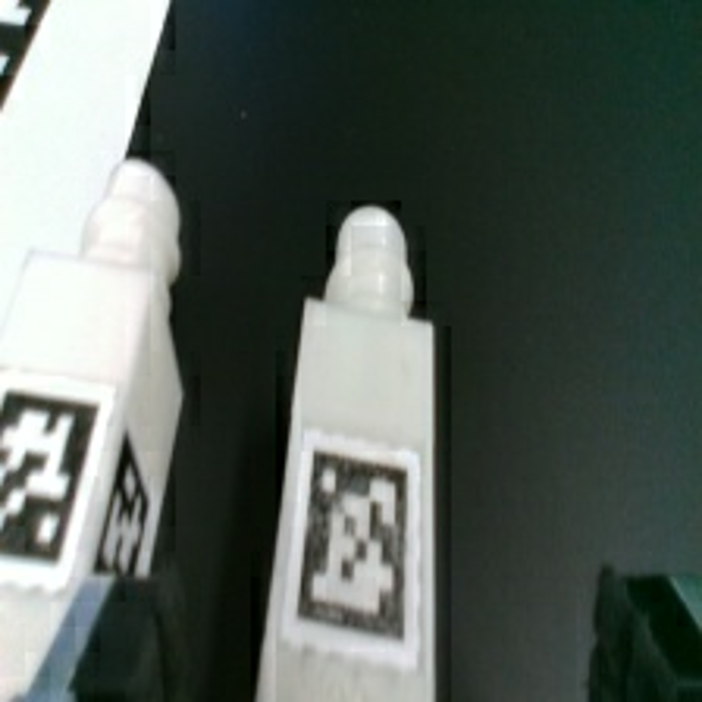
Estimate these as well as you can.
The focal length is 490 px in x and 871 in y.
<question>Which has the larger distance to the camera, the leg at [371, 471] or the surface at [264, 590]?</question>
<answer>The surface at [264, 590]</answer>
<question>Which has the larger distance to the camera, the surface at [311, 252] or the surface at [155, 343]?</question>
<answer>The surface at [311, 252]</answer>
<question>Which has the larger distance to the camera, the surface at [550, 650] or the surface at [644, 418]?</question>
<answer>The surface at [644, 418]</answer>
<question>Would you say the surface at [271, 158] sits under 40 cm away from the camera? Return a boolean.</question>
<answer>True</answer>
